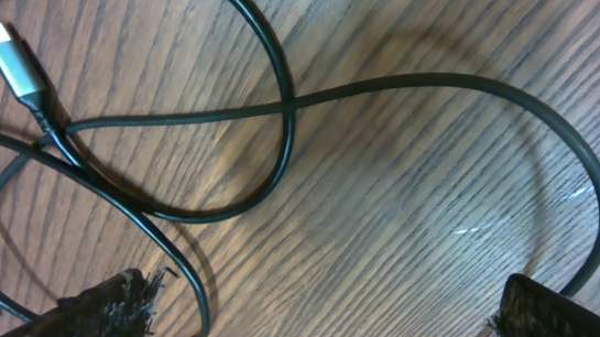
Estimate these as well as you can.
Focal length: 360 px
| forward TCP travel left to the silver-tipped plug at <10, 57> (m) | 0.07 |
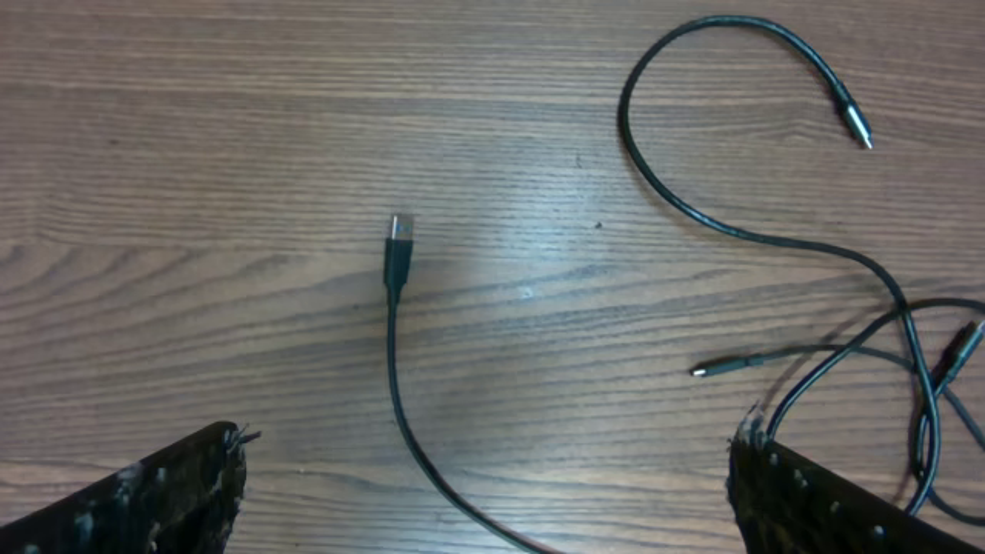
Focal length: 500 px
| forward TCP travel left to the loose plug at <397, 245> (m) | 0.19 |
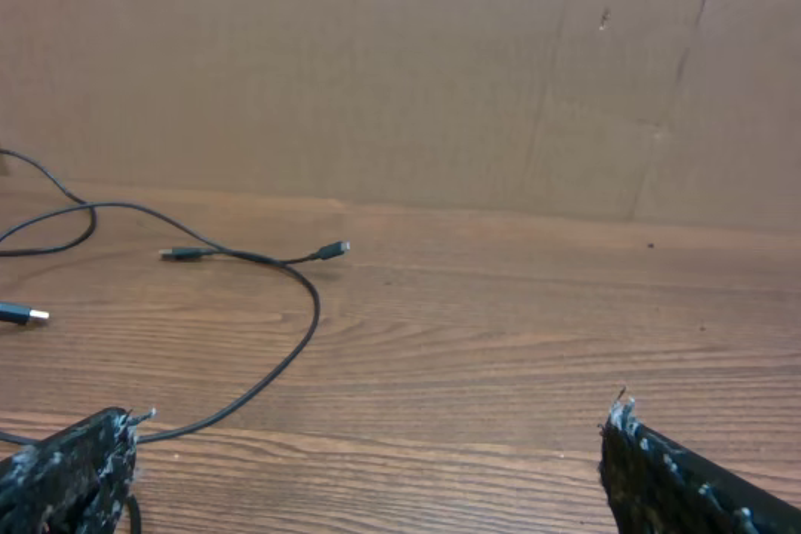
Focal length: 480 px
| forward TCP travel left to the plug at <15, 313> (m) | 0.23 |
